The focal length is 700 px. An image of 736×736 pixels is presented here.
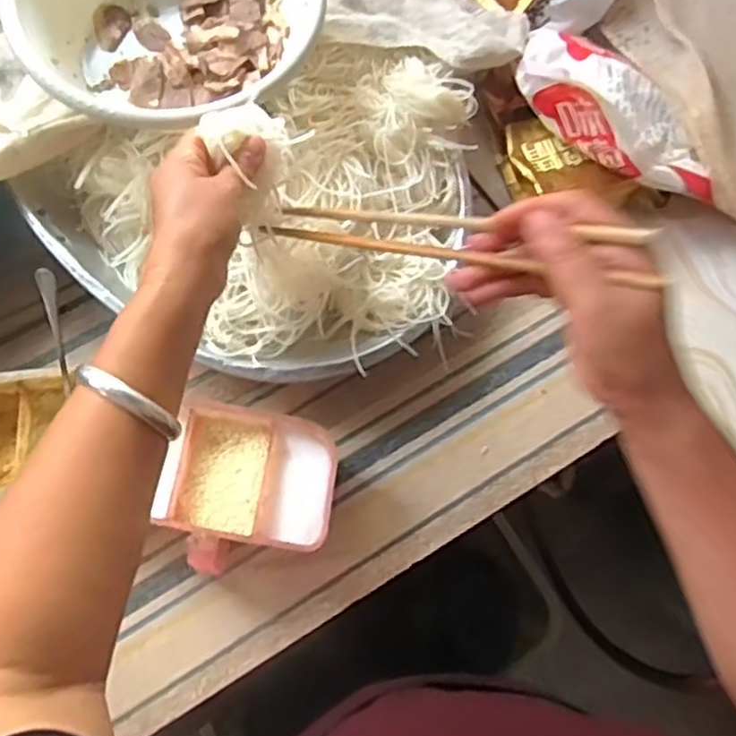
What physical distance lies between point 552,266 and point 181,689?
435 mm

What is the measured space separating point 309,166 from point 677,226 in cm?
37.1

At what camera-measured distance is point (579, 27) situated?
2.442ft

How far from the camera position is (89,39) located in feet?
1.94

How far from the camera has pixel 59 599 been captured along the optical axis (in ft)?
1.02

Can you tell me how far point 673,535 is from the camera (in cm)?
40.6

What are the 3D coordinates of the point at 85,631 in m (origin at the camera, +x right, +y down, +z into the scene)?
(-0.128, 0.116, 0.325)

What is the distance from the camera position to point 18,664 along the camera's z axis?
0.980 feet

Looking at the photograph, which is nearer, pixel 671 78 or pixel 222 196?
pixel 222 196

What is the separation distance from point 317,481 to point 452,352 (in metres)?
0.17

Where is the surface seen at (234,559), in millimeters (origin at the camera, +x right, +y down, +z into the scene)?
(-112, 151, 594)

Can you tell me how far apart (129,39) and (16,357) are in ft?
1.04

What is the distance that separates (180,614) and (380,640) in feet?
1.10

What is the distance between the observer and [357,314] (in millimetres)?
594

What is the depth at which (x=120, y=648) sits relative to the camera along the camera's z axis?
578 mm

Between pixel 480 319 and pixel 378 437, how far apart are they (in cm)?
14.2

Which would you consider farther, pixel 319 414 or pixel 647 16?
pixel 647 16

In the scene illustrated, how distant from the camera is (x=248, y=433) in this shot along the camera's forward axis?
1.916 ft

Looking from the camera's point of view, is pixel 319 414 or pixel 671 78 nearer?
pixel 319 414

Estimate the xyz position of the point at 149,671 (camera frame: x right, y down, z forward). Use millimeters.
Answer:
(-173, 231, 575)

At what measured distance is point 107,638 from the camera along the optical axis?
337 mm

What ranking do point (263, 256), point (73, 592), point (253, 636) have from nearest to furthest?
point (73, 592) < point (263, 256) < point (253, 636)

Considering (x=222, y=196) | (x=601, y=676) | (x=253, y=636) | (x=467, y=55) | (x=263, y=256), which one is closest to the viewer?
(x=222, y=196)
